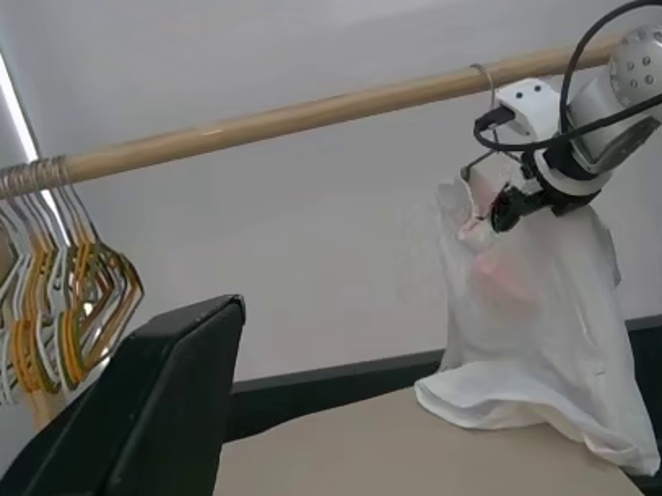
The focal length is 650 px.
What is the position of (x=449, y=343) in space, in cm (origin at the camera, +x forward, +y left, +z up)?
(66.7, -12.6, -10.2)

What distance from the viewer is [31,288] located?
2.037ft

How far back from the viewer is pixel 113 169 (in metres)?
0.675

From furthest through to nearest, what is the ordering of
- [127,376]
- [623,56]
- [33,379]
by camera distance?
[33,379]
[623,56]
[127,376]

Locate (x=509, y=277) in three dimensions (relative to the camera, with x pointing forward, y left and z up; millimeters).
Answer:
(584, -167, -27)

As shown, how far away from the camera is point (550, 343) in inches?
21.78

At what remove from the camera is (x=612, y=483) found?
17.49 inches

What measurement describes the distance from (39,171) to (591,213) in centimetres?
51.1

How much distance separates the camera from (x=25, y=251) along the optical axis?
0.661 meters

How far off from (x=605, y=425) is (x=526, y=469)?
0.073 meters

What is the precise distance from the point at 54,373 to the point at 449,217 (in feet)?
1.278

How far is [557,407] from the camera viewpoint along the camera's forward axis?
506mm

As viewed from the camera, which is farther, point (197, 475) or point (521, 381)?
point (521, 381)

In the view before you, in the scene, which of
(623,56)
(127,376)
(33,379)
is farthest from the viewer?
(33,379)

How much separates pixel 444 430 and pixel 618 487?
180 mm

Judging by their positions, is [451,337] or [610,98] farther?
[451,337]

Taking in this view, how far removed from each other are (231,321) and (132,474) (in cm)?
3.7

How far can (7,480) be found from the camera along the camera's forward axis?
0.065m

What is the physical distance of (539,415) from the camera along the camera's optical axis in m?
0.548

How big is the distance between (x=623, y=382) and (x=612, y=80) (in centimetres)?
23.6

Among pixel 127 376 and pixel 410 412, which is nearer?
pixel 127 376

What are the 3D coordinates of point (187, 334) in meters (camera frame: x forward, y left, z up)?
(0.083, 0.018, -0.011)

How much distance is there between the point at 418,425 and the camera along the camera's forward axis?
0.610 metres
